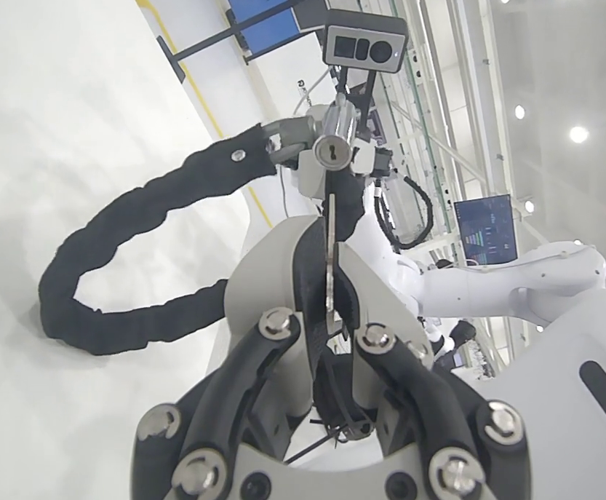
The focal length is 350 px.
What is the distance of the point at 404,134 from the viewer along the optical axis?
5.937 meters

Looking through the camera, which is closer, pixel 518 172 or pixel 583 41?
pixel 583 41

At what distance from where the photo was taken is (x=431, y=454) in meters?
0.061

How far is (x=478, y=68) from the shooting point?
4.678m

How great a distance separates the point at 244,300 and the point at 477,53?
583.6cm

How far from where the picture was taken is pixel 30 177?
0.278 m

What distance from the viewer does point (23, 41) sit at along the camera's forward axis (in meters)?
0.311

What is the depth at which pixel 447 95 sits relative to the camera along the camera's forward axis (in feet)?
17.928

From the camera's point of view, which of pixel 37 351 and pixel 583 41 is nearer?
pixel 37 351

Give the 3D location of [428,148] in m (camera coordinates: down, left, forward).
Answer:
(-1.780, -2.195, 5.874)

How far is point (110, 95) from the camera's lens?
1.358ft

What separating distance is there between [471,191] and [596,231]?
1.932 metres

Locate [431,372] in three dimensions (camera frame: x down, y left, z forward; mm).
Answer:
(29, -30, 79)

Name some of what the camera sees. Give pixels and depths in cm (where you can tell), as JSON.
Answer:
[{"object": "key", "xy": [330, 214]}, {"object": "keyhole", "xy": [333, 153], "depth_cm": 16.8}]

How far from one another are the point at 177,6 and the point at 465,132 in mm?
4684

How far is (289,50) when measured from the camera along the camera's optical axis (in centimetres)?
433.5

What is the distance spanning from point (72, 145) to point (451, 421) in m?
0.386

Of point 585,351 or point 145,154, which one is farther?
point 145,154
